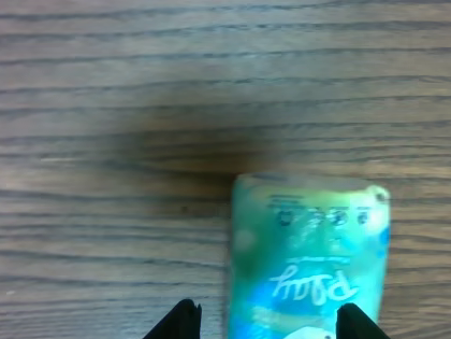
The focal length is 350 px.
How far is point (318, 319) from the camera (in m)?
0.114
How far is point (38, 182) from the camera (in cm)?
11.9
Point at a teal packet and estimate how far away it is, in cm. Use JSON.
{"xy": [310, 220], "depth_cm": 10.6}
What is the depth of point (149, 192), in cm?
12.5
